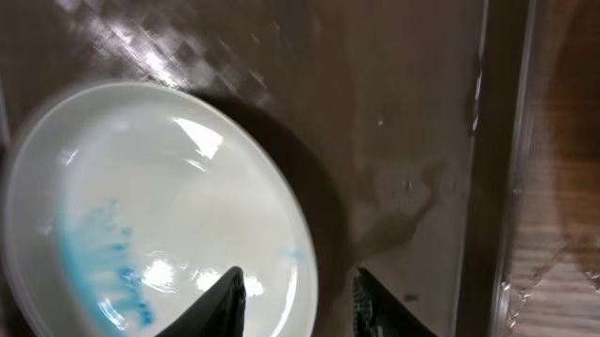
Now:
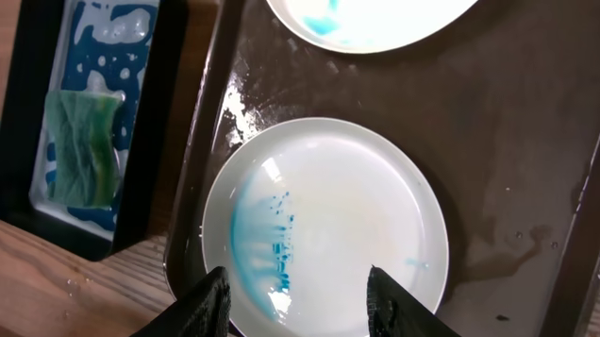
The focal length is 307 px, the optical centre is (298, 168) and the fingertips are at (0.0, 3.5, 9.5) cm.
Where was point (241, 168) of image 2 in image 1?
[46, 176]
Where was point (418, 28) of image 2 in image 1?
out of view
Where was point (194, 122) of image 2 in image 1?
out of view
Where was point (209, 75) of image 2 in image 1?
out of view
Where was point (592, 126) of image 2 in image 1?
out of view
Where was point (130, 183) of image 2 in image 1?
out of view
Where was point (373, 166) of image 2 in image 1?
[201, 138]
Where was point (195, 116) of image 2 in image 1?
out of view
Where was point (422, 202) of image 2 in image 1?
[272, 171]
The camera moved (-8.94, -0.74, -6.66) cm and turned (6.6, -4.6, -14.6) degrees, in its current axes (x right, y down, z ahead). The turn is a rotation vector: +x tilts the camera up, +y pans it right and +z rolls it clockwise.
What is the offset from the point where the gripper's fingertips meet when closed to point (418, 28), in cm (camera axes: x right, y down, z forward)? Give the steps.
Match in image 1: out of view, so can't triangulate
Depth ≈ 21.7 cm
Right of the camera ≈ 8.6 cm
Down from the camera ≈ -10.0 cm
From the fingertips = (right, down, depth) - fingertips = (8.6, -10.0, 21.7) - (0.0, 3.5, 9.5) = (8.6, -13.5, 12.2) cm
Is that point where the fingertips would close? no
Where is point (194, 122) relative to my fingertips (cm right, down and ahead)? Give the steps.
Match in image 1: out of view, so can't triangulate
Depth ≈ 27.5 cm
Right of the camera = (x - centre x) * depth / focal length = (194 - 298) * 27.5 / 307 = -9.3 cm
Down from the camera = (y - centre y) * depth / focal length = (122 - 168) * 27.5 / 307 = -4.1 cm
From the fingertips = (right, down, depth) - fingertips = (-9.3, -4.1, 27.5) - (0.0, 3.5, 9.5) = (-9.3, -7.6, 18.0) cm
Is that point where the fingertips would close? no
